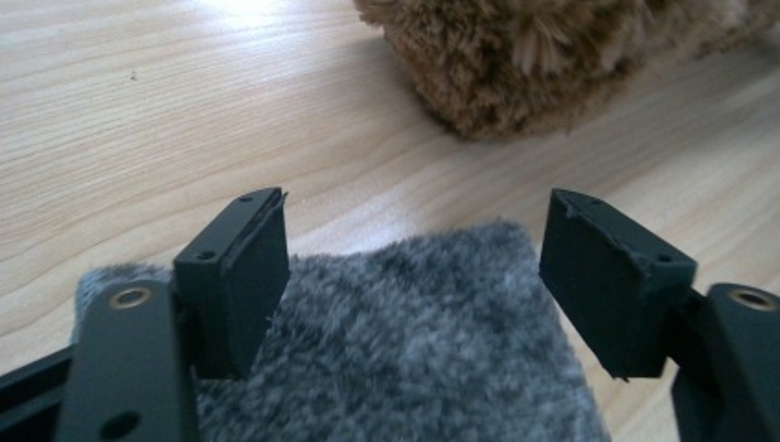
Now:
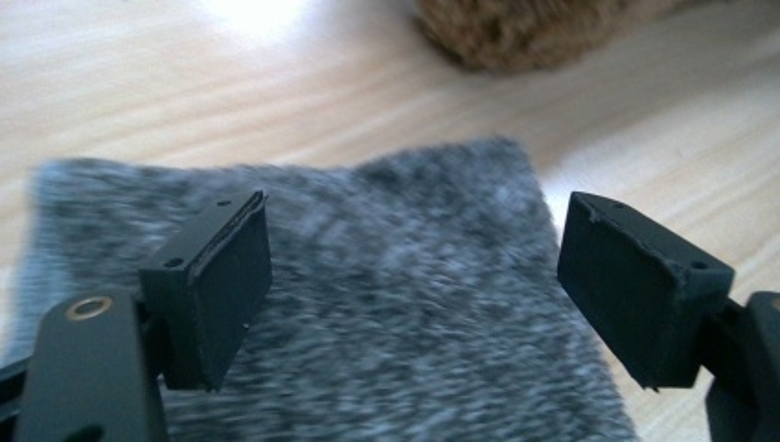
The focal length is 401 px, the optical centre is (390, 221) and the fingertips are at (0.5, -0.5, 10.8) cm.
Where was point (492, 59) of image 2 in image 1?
[488, 133]
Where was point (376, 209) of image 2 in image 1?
[394, 298]
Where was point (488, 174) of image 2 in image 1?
[495, 260]
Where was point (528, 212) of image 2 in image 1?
[533, 298]
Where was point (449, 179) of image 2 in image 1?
[460, 266]
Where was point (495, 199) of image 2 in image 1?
[503, 286]
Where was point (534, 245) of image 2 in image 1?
[539, 329]
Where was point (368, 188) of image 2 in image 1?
[385, 277]
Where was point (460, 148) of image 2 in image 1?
[468, 235]
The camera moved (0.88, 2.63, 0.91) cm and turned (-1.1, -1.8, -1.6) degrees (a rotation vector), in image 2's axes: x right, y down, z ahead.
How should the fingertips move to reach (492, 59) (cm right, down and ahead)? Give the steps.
Same point in image 1: (488, 133)
Lens distortion: small
Without the rotation = (488, 133) rotated by (1.1, 1.8, 1.6) degrees = (504, 127)
Parallax in y = 127 - 59 = 68 px
Pixels from centre = 127 - 221 = -94 px
Depth = (focal length · move down - pixels from centre · move ahead) / parallax = (401 · 2.63 - (-94) · 0.91) / 68 = (1054.63 - (-85.54)) / 68 = 1140.17 / 68 = 16.8 cm
Right of the camera = (x - centre x) · depth / focal length = (492 - 390) · 16.8 / 401 = 4.3 cm
Down from the camera = (y - centre y) · depth / focal length = (59 - 221) · 16.8 / 401 = -6.8 cm
Offset = (right, down, depth) - fingertips = (4.3, -6.8, 16.8) - (0.5, -0.5, 10.8) = (3.8, -6.3, 6.0) cm
If I closed now, would that point be between the fingertips? no
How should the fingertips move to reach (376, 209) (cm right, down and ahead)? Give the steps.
Same point in image 1: (394, 298)
Lens distortion: small
Without the rotation = (394, 298) rotated by (1.1, 1.8, 1.6) degrees = (405, 290)
Parallax in y = 290 - 209 = 81 px
Pixels from centre = 290 - 221 = 69 px
Depth = (focal length · move down - pixels from centre · move ahead) / parallax = (401 · 2.63 - 69 · 0.91) / 81 = (1054.63 - 62.79) / 81 = 991.84 / 81 = 12.2 cm
Right of the camera = (x - centre x) · depth / focal length = (376 - 390) · 12.2 / 401 = -0.4 cm
Down from the camera = (y - centre y) · depth / focal length = (209 - 221) · 12.2 / 401 = -0.4 cm
Offset = (right, down, depth) - fingertips = (-0.4, -0.4, 12.2) - (0.5, -0.5, 10.8) = (-0.9, 0.1, 1.4) cm
If I closed now, would that point be between the fingertips? maybe
